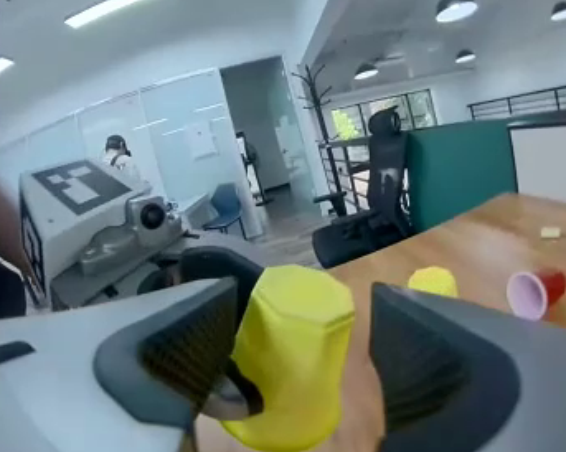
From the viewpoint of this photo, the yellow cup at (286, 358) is 9 centimeters away.
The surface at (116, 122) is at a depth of 284 centimeters.
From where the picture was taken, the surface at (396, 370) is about 8 centimeters away.
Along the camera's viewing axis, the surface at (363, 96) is 448 centimeters out.
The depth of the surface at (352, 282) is 55 centimeters.
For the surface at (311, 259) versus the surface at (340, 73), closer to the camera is the surface at (311, 259).
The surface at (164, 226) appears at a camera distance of 17 centimeters.
